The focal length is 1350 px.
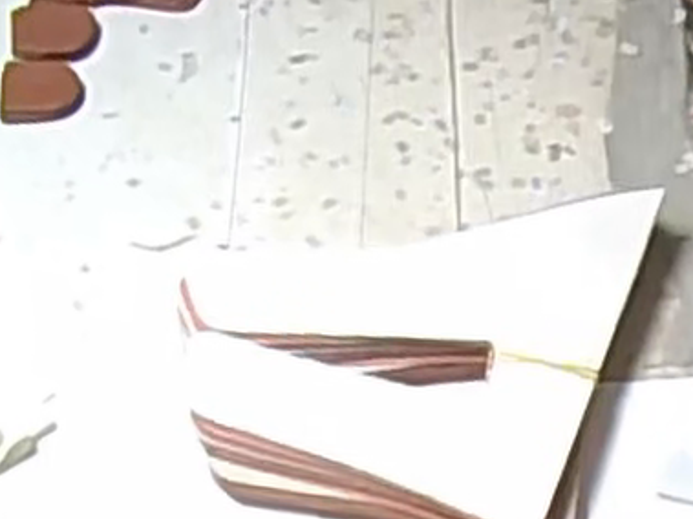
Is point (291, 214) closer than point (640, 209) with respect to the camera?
No

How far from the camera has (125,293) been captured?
0.57 metres

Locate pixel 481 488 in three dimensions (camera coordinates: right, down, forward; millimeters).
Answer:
(48, 81, 476)

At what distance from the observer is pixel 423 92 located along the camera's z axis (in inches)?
24.44

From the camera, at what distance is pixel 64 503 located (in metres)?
0.52

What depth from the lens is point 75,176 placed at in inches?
23.66

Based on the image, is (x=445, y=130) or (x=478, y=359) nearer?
(x=478, y=359)

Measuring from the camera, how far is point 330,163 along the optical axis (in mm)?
600

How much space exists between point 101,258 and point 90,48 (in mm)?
122

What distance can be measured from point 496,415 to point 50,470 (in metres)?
0.18

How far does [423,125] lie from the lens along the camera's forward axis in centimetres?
61.0

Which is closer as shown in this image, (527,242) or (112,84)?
(527,242)

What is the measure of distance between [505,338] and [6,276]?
215mm

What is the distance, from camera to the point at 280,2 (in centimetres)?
65.1

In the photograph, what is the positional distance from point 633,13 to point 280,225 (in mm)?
198

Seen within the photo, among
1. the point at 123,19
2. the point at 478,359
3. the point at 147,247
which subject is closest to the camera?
the point at 478,359

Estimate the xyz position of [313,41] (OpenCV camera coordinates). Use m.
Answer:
(-0.016, -0.103, 0.638)

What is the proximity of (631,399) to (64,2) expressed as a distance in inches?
12.88

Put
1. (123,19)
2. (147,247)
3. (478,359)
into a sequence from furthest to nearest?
(123,19) → (147,247) → (478,359)

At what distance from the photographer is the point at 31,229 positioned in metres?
0.58

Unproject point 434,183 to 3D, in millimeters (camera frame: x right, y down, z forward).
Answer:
(38, -33, 593)

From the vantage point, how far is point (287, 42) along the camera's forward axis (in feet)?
2.10

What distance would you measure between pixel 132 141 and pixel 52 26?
3.03 inches
